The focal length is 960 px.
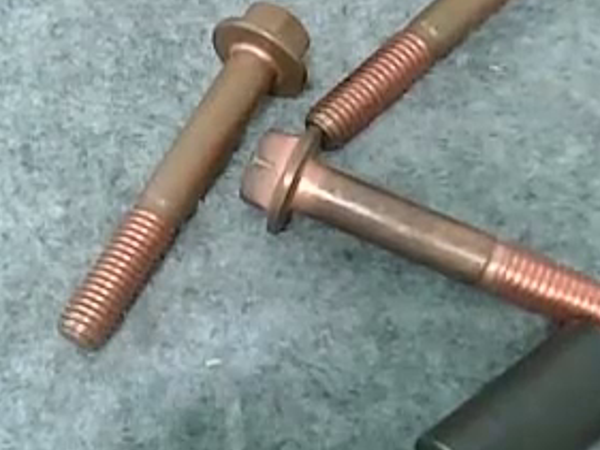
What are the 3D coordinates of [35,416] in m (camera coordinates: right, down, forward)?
(-0.047, 0.034, 0.166)

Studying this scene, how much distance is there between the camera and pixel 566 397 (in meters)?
0.155

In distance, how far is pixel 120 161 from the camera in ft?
0.627

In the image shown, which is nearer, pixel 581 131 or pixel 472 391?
pixel 472 391

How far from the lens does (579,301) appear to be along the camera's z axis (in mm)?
171

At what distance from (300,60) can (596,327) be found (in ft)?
0.242

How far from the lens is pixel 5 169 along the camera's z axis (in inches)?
7.47

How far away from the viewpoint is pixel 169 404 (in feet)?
0.550

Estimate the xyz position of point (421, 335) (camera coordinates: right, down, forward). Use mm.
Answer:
(22, 20, 176)

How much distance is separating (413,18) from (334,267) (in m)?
0.061

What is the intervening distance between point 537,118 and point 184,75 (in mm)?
71

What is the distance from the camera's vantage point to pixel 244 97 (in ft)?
0.616

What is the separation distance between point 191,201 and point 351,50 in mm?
51

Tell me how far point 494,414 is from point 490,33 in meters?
0.088

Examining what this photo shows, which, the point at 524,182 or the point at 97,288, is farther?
the point at 524,182

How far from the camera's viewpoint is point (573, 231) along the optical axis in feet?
0.613

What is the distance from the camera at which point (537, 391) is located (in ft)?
0.509

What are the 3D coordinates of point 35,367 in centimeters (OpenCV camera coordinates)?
(-4.8, 2.6, 17.0)

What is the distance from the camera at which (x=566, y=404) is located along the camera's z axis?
15.4cm

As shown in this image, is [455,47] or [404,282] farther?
[455,47]

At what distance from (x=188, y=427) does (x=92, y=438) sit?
17 mm
